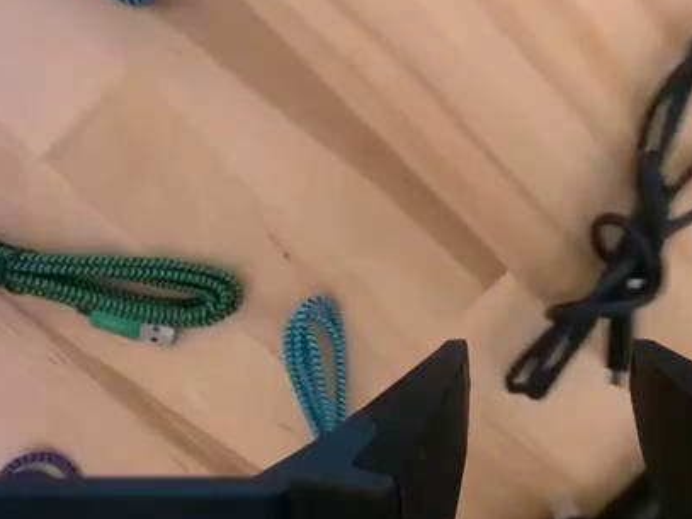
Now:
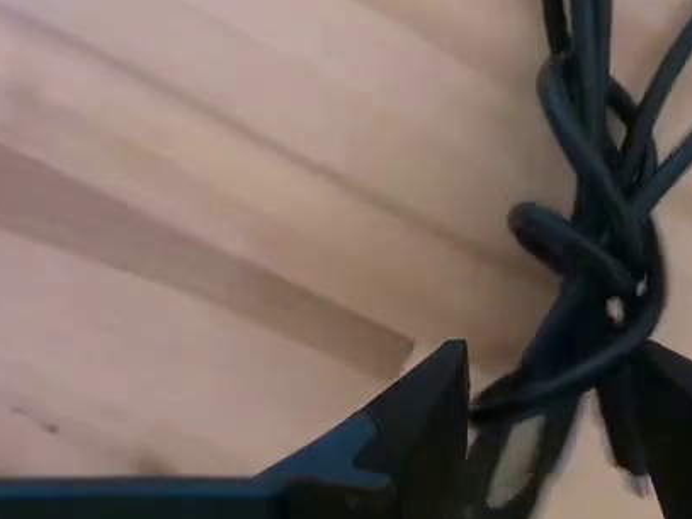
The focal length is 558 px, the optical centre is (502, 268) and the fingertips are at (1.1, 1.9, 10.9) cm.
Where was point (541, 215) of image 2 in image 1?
[607, 228]
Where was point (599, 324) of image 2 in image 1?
[627, 286]
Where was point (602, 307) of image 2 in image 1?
[626, 282]
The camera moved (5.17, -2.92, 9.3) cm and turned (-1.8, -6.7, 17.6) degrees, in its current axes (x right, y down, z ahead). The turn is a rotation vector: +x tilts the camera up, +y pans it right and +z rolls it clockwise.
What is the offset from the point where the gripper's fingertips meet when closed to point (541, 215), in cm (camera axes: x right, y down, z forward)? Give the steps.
Same point in image 1: (607, 228)
Lens distortion: small
With the camera's turn undone = (607, 228) rotated by (1.8, 6.7, -17.6) degrees = (655, 168)
Shift in x = 655 - 541 = 114 px
Pixels from centre = 655 - 502 = 153 px
Depth = (focal length × move right - pixels from centre × move ahead) / shift = (558 × 5.17 - 153 × 9.3) / 114 = (2884.86 - 1422.9) / 114 = 1461.96 / 114 = 12.8 cm
Right of the camera = (x - centre x) × depth / focal length = (541 - 502) × 12.8 / 558 = 0.9 cm
Down from the camera = (y - centre y) × depth / focal length = (215 - 268) × 12.8 / 558 = -1.2 cm
Offset = (right, down, depth) - fingertips = (0.9, -1.2, 12.8) - (1.1, 1.9, 10.9) = (-0.2, -3.1, 1.9) cm
Between the fingers? no
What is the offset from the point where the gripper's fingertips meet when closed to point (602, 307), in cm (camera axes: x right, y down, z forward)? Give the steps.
Same point in image 1: (626, 282)
Lens distortion: small
With the camera's turn undone = (626, 282) rotated by (1.8, 6.7, -17.6) degrees = (691, 215)
Shift in y = 215 - 307 = -92 px
Pixels from centre = 215 - 268 = -53 px
Depth = (focal length × move down - pixels from centre × move ahead) / shift = (558 × (-2.92) - (-53) × 9.3) / (-92) = (-1629.36 - (-492.9)) / (-92) = -1136.46 / (-92) = 12.4 cm
Right of the camera = (x - centre x) × depth / focal length = (602 - 502) × 12.4 / 558 = 2.2 cm
Down from the camera = (y - centre y) × depth / focal length = (307 - 268) × 12.4 / 558 = 0.9 cm
Offset = (right, down, depth) - fingertips = (2.2, 0.9, 12.4) - (1.1, 1.9, 10.9) = (1.1, -1.0, 1.5) cm
Between the fingers? no
